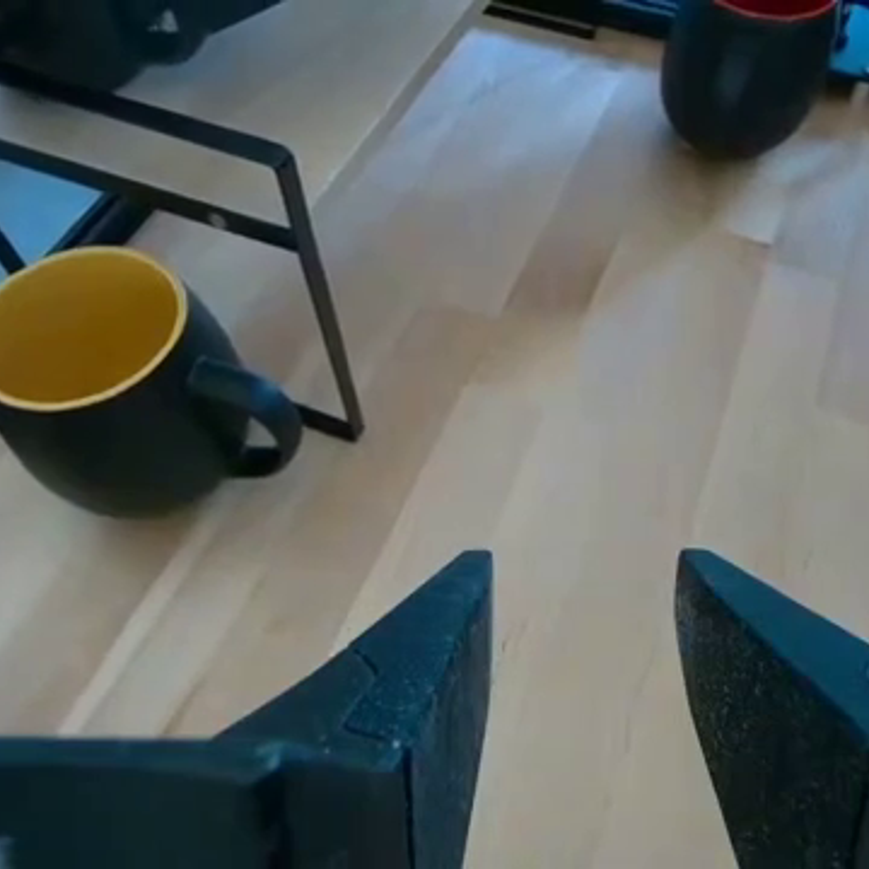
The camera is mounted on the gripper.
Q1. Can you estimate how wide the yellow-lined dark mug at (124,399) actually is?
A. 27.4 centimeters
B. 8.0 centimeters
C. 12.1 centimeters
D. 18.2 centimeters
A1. C

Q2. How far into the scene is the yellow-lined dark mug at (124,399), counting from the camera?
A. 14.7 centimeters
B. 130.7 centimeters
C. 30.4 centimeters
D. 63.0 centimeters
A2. C

